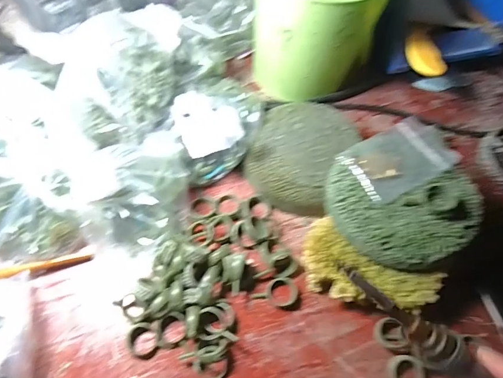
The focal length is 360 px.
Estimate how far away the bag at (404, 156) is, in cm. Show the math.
Endpoints: (357, 181), (442, 136)
True size: about 7.1 cm
Size in the image = sqrt((442 - 357)^2 + (181 - 136)^2) = 96 px
Depth = focal length * true size / size in the image = 360 * 7.1 / 96 = 26.6 cm
